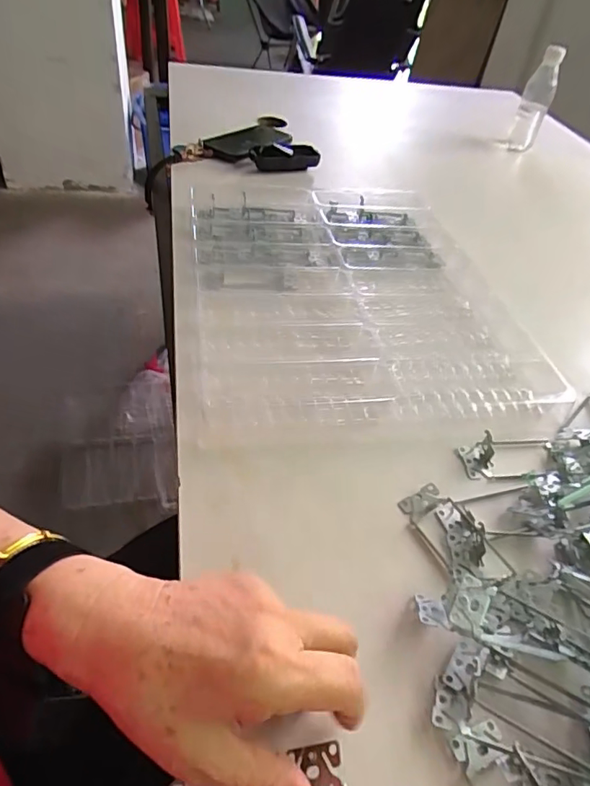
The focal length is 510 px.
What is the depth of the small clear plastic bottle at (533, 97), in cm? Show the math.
Endpoints: (557, 45), (516, 152)
Actual span ≈ 21.8 cm
Span in pixels = √((557 - 516)² + (152 - 45)²) = 115 px
Depth = focal length × actual span / span in pixels = 510 × 21.8 / 115 = 96.7 cm
